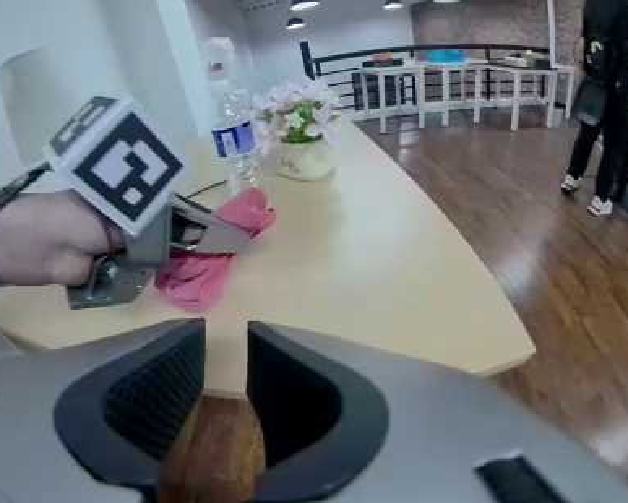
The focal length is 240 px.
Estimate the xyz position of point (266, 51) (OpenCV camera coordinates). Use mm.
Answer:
(-772, -4490, 4350)

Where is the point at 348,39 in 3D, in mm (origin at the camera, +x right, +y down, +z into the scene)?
(1118, -4609, 4442)

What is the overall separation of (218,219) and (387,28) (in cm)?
677.4

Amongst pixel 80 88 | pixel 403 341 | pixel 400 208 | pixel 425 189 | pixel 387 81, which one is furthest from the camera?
pixel 387 81

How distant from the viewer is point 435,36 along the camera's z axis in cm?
392.2

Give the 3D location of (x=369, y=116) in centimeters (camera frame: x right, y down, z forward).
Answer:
(94.1, -198.9, 348.1)

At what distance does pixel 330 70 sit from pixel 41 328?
430.3 centimetres

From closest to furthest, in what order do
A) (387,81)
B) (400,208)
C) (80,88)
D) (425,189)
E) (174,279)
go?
(174,279) → (400,208) → (80,88) → (425,189) → (387,81)

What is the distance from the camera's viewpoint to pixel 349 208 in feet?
1.412

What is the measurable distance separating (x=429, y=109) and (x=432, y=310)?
389.9cm

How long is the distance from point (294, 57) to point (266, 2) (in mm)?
1432

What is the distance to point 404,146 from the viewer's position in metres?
2.544

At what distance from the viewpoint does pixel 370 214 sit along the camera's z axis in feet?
1.347

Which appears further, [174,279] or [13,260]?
[174,279]

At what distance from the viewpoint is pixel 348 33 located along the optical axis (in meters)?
4.350

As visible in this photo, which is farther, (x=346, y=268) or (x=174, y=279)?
(x=346, y=268)

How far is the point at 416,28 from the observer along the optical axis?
4.275 meters

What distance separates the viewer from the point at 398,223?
0.389 m

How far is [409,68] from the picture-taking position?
2.431 metres

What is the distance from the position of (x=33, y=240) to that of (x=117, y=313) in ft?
0.746

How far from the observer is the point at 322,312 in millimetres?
286

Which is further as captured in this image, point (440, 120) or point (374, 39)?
point (374, 39)

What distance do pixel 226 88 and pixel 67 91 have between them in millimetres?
874
